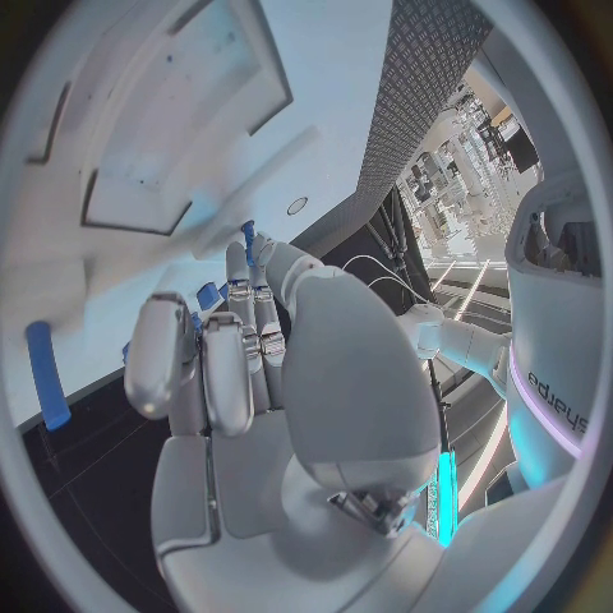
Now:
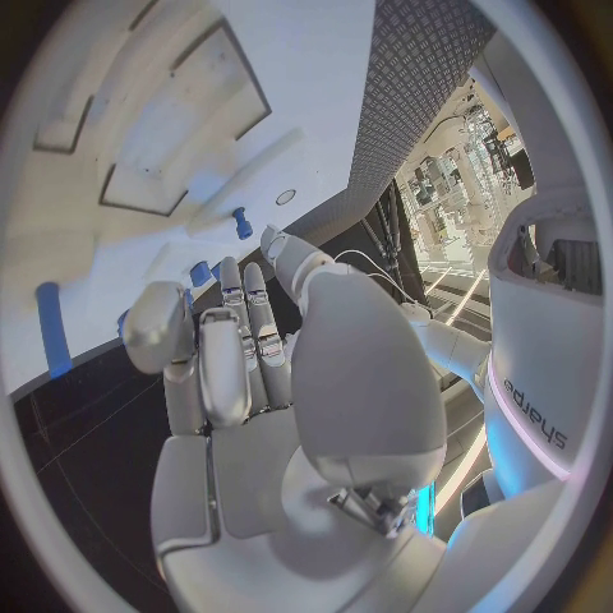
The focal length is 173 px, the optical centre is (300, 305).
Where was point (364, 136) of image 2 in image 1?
[374, 134]
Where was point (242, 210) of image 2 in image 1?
[251, 223]
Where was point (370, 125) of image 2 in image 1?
[381, 123]
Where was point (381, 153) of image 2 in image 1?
[389, 153]
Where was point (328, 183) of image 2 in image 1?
[338, 188]
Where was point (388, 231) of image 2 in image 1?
[393, 232]
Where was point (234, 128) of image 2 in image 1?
[248, 121]
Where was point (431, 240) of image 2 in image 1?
[433, 236]
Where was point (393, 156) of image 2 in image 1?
[401, 154]
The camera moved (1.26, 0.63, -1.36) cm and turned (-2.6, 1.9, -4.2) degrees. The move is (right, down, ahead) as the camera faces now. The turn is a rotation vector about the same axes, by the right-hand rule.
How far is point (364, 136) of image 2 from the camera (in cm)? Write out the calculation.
Match in image 1: (374, 134)
Lens distortion: too large to triangulate
Estimated depth ≈ 13.6 cm
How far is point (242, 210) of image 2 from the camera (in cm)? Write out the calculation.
Match in image 1: (251, 223)
Lens distortion: too large to triangulate
Estimated depth ≈ 13.9 cm
